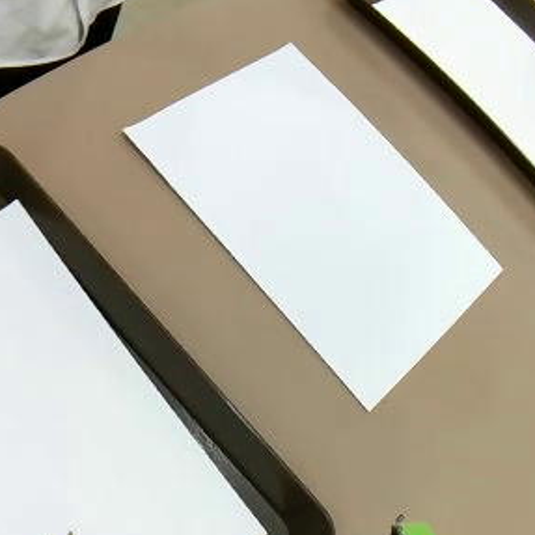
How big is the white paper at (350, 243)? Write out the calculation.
True span: about 29.3 cm
Edge pixels: (212, 85), (435, 340)
Span in pixels = sqrt((435 - 212)^2 + (340 - 85)^2) = 339 px
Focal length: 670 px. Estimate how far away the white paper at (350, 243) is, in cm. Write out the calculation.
Distance = focal length * true span / span in pixels = 670 * 29.3 / 339 = 57.9 cm
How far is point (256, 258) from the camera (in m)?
0.518
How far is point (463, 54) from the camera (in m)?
0.668
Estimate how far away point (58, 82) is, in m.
0.528
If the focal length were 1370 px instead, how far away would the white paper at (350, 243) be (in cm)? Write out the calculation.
Distance = focal length * true span / span in pixels = 1370 * 29.3 / 339 = 118.4 cm
